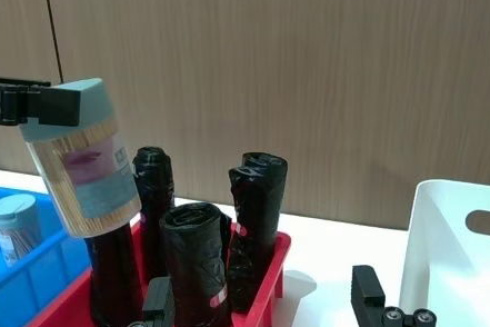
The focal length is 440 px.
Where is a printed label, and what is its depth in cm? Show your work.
Position in the image: (100, 174)
Opposite edges: (90, 146), (114, 209)
Span in pixels = √((114 - 90)² + (209 - 146)²) = 67 px
Actual span ≈ 3.8 cm
Depth = focal length · actual span / span in pixels = 440 · 3.8 / 67 = 25.0 cm
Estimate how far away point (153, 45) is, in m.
0.619
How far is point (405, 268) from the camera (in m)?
0.346
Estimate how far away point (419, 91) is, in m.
0.527
